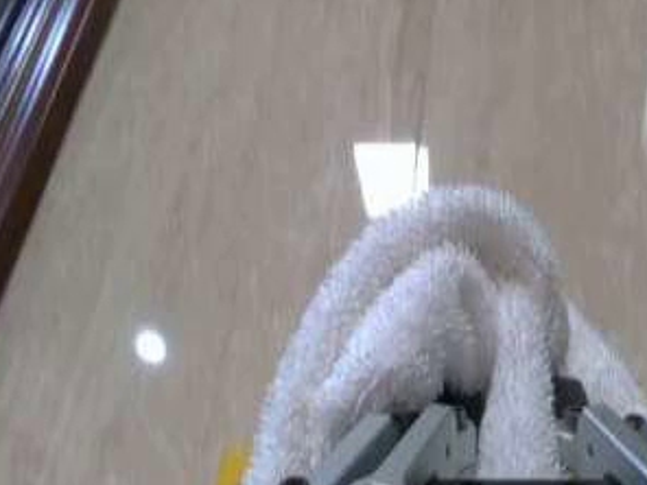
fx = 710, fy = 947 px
Prompt: What's the z-distance of the surface at (606, 71) from the camera, in inches? Tell me briefly.
Response: Roughly 19.1 in from the viewpoint.

Prompt: How far is the surface at (322, 333) from where the picture was taken, in inches? Tell me briefly.
Response: 7.6 in.

Prompt: What depth would a depth sensor at the camera report for the surface at (256, 221), in inches? Tell me briefly.
Response: It's 19.1 in away.

